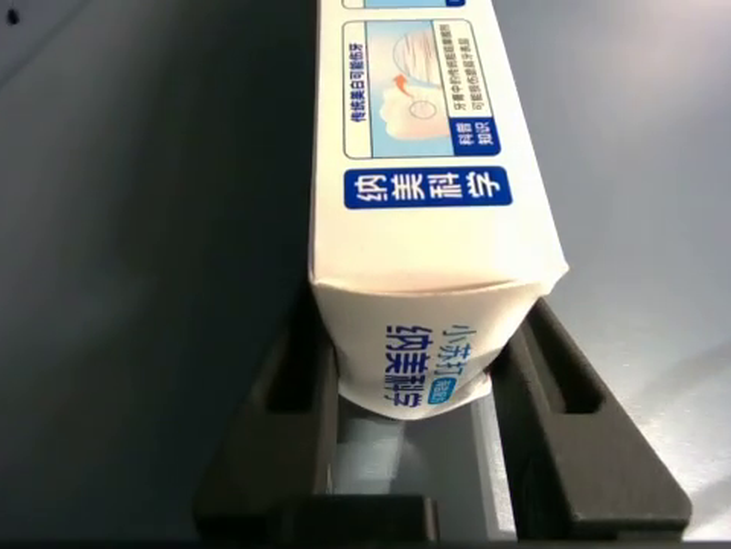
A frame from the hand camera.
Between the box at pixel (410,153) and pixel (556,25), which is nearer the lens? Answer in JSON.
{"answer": "box at pixel (410,153)"}
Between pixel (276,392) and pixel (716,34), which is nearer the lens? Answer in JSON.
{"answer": "pixel (276,392)"}
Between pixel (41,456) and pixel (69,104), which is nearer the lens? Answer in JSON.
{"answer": "pixel (41,456)"}
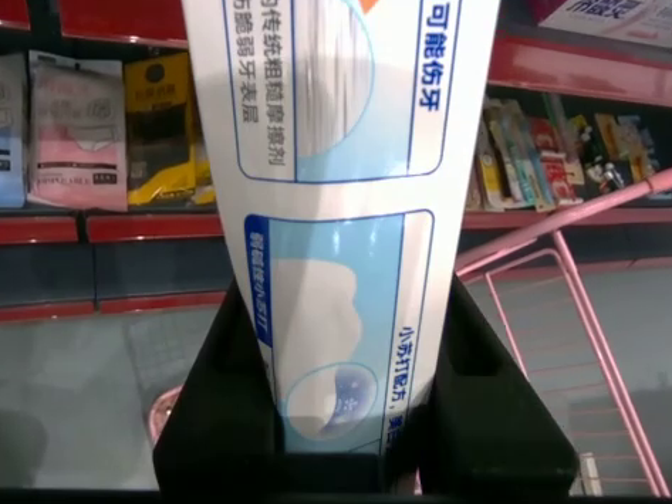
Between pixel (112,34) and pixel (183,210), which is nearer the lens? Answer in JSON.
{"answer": "pixel (112,34)"}
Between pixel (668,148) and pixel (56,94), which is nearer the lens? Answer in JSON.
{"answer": "pixel (56,94)"}
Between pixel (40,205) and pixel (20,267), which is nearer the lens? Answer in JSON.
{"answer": "pixel (40,205)"}
